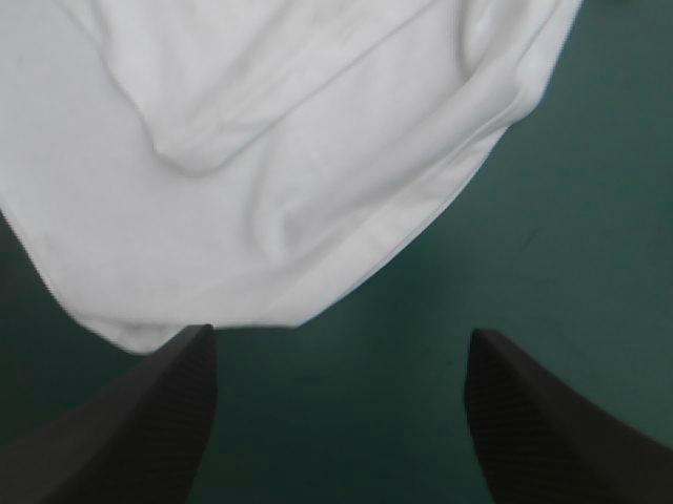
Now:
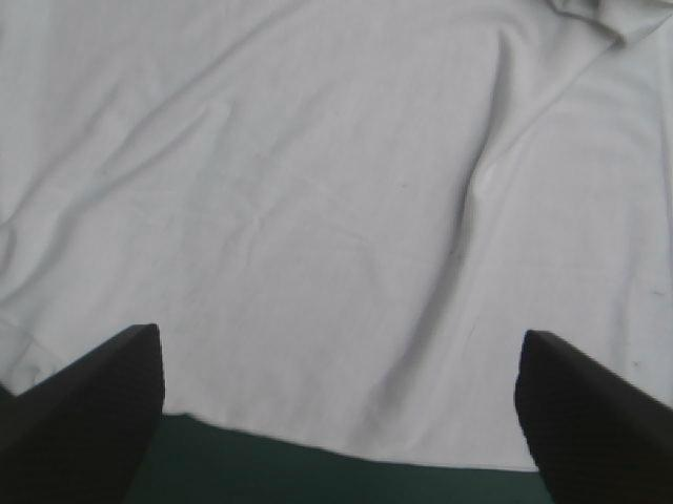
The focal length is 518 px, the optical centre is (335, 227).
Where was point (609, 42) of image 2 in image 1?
out of view
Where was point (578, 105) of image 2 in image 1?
out of view
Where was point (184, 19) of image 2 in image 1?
out of view
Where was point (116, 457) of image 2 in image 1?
on the gripper
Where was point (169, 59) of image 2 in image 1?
out of view
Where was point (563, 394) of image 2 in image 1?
on the gripper
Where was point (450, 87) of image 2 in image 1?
out of view
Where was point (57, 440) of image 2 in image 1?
on the gripper
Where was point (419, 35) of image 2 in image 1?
out of view
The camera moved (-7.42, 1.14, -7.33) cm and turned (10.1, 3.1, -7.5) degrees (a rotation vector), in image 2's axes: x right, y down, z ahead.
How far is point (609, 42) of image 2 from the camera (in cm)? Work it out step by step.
Match in image 1: out of view, so can't triangulate
Depth ≈ 36.4 cm
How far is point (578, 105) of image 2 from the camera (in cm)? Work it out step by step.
Match in image 1: out of view, so can't triangulate
Depth ≈ 35.8 cm
